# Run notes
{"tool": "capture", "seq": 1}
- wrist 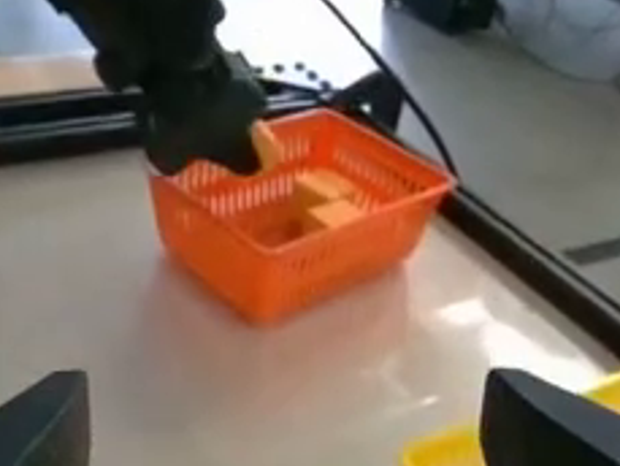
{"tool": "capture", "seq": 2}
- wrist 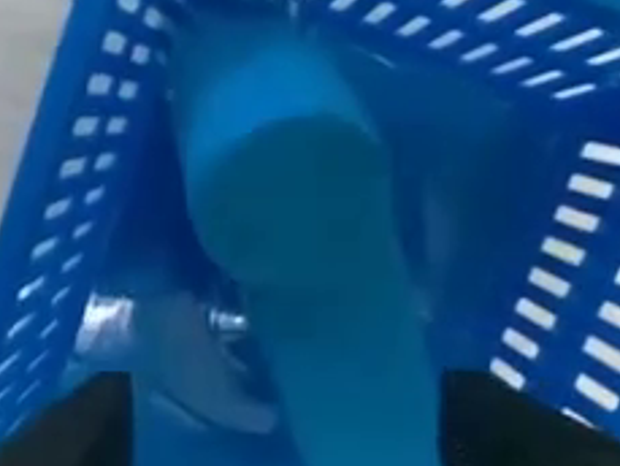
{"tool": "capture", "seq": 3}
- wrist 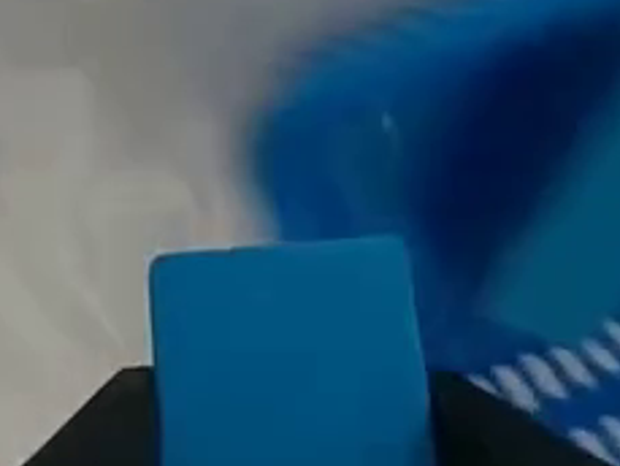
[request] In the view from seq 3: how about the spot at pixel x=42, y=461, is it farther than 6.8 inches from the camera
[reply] nope
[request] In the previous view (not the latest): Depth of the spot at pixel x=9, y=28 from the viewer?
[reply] 7.1 inches
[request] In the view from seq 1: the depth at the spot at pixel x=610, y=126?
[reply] 116.0 inches
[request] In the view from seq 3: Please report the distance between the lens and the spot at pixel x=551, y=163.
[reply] 8.0 inches
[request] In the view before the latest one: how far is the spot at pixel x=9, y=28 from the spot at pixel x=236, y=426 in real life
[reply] 3.9 inches
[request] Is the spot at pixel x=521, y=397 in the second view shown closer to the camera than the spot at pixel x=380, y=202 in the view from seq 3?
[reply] yep
